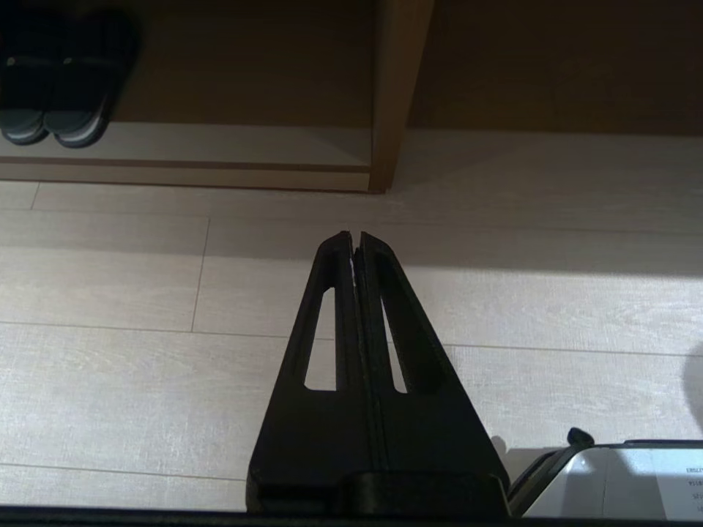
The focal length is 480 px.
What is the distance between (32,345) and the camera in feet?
2.21

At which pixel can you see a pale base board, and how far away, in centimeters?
(135, 143), 73.3 centimeters

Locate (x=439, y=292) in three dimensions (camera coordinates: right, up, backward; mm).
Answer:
(131, -44, -739)

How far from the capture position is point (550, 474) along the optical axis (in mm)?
421

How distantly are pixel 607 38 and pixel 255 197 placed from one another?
2.419 feet

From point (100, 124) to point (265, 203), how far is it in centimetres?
29.0

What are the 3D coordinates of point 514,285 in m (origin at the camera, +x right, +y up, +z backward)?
(0.246, -0.033, -0.749)

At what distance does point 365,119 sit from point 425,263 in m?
0.25

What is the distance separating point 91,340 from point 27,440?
157 millimetres

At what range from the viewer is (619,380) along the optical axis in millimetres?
700

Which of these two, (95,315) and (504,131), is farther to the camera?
(504,131)

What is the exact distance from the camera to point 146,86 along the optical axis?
77.8 centimetres

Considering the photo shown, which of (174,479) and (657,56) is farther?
(657,56)

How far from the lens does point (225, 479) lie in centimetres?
61.8

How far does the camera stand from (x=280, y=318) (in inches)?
27.90

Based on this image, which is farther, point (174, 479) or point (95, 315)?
point (95, 315)

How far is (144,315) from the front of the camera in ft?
2.30

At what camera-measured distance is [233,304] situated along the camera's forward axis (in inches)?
28.13
